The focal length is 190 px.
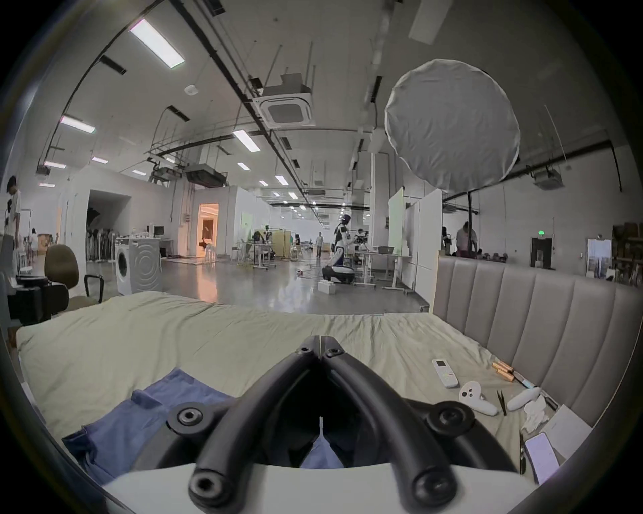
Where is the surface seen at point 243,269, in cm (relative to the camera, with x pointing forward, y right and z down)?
(516.4, -224.1, 33.8)

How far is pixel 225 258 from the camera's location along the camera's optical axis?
6.60 m

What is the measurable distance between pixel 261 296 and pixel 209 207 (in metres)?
5.97

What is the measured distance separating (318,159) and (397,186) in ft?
11.62

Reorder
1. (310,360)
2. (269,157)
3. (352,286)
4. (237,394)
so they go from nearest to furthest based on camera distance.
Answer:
(310,360) < (237,394) < (352,286) < (269,157)

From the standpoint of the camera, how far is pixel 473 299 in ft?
2.10

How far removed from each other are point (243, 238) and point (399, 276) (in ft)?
19.03

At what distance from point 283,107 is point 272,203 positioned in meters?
5.10

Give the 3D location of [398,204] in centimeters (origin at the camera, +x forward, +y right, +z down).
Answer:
(383.1, 167.4, -116.1)

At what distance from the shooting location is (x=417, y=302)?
9.180 feet

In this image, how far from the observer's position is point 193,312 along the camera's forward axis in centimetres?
81.4

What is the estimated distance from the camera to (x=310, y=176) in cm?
780.5

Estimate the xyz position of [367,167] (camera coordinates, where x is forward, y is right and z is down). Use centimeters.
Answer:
(657.6, 174.4, -342.1)

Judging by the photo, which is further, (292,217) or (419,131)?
(292,217)

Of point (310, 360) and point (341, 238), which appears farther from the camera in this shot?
point (341, 238)

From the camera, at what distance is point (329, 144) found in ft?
20.80

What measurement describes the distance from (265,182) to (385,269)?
5.99 m

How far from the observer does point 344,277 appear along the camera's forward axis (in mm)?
3947

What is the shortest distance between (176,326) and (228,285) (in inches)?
116.55

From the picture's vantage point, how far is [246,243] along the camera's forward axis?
21.502 ft

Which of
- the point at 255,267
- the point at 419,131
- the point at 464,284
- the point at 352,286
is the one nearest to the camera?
the point at 464,284

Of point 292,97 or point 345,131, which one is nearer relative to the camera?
point 292,97

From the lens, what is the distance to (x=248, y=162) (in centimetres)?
687.8
